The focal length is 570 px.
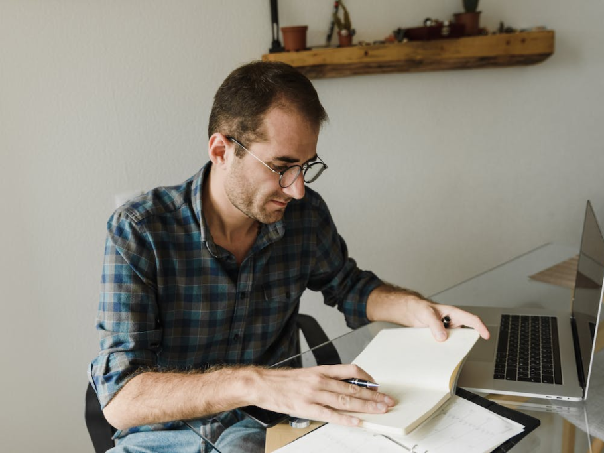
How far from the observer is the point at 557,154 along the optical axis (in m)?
2.72

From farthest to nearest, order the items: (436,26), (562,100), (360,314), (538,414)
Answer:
(562,100), (436,26), (360,314), (538,414)

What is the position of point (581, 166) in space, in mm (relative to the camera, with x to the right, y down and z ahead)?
(1370, -293, 2789)

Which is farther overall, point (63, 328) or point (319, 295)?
point (319, 295)

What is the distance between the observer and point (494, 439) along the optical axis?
37.3 inches

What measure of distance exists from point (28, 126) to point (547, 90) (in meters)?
2.17

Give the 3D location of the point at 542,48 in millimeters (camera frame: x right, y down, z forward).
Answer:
(994, -734, 2349)

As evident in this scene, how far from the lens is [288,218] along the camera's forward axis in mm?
1530

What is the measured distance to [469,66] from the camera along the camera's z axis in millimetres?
2313

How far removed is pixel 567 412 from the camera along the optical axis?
3.59 ft

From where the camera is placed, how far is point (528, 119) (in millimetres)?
2598

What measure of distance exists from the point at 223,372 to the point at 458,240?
1724 millimetres

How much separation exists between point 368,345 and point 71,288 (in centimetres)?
102

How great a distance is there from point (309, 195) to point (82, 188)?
0.71 m

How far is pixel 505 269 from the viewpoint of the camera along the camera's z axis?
188 centimetres

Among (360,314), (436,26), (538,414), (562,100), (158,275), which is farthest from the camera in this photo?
(562,100)

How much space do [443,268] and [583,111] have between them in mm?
1033

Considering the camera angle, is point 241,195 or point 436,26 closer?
point 241,195

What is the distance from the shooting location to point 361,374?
101cm

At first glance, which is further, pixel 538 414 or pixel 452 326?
pixel 452 326

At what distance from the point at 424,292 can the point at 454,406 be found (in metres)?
1.54

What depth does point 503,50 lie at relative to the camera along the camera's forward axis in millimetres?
2283

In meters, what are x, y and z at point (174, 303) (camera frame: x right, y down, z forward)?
(-0.29, 0.18, 1.31)
